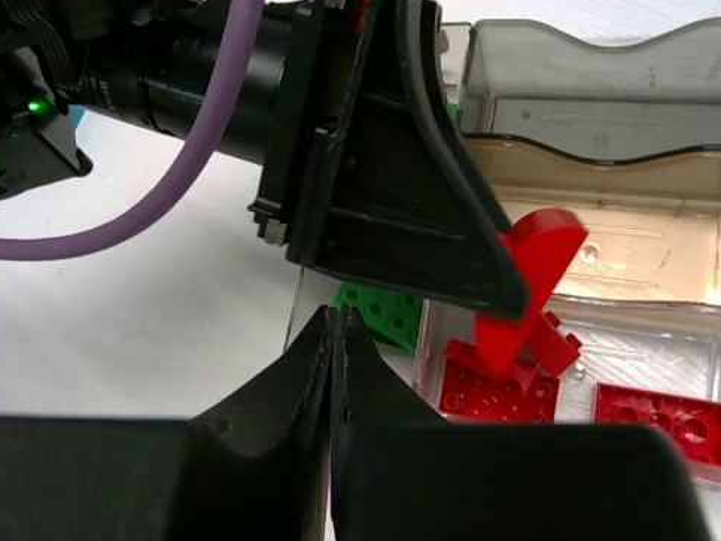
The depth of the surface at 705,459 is 29 centimeters.
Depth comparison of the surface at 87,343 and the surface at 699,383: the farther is the surface at 87,343.
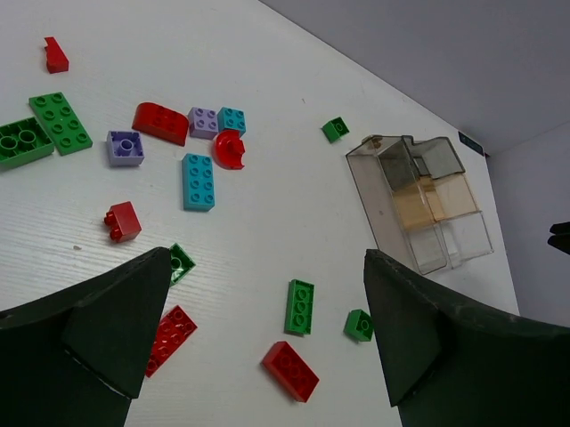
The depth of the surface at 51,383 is 7 centimeters.
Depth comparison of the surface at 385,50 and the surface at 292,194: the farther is the surface at 385,50.
